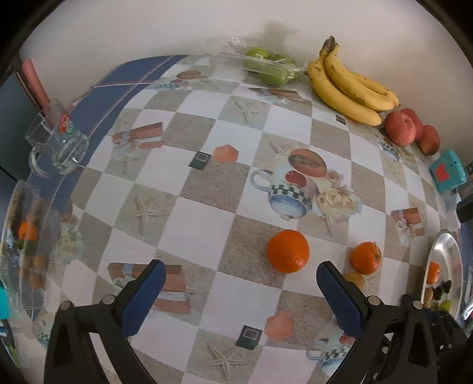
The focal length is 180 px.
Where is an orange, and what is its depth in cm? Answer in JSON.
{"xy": [288, 251], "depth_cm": 14.4}
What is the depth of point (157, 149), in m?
0.213
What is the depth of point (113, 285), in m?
0.151
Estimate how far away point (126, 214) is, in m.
0.181
